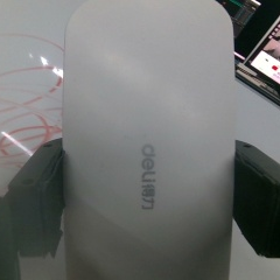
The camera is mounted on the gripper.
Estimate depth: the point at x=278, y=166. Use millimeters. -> 80 mm
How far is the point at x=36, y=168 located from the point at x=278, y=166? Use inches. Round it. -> 3 in
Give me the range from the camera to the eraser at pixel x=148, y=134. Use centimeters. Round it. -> 8 cm
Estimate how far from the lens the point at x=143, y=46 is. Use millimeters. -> 86 mm
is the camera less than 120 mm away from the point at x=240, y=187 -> yep
